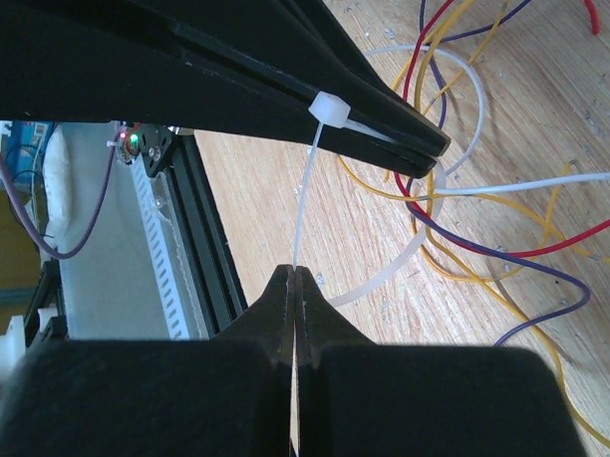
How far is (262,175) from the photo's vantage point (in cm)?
29.0

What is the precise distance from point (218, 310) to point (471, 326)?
0.212 m

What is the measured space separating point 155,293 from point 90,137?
310mm

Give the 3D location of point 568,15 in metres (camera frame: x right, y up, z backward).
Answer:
(0.103, 0.084, -0.152)

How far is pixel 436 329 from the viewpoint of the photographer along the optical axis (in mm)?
190

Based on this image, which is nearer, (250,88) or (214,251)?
(250,88)

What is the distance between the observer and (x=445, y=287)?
18.7 centimetres

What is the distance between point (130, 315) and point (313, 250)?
311 mm

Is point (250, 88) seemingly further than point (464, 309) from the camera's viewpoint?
No

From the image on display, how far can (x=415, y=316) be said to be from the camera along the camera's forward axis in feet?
0.651

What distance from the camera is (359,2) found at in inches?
8.93

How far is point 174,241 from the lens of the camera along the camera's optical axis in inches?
15.14

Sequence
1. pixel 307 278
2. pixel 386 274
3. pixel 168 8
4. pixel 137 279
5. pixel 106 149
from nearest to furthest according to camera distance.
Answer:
pixel 168 8 < pixel 307 278 < pixel 386 274 < pixel 137 279 < pixel 106 149

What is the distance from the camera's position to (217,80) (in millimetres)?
92

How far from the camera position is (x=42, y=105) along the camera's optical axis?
0.265 feet

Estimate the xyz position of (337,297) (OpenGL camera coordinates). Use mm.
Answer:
(20, -41, -236)

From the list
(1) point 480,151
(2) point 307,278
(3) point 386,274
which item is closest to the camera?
(2) point 307,278

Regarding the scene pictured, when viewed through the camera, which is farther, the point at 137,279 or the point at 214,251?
the point at 137,279

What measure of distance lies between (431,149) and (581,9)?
99 mm

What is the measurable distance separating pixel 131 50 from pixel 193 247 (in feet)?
0.975

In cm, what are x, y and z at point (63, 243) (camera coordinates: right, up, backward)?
(-42.8, -2.7, -68.9)

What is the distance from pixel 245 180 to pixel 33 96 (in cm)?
22.7

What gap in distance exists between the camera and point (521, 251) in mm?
163
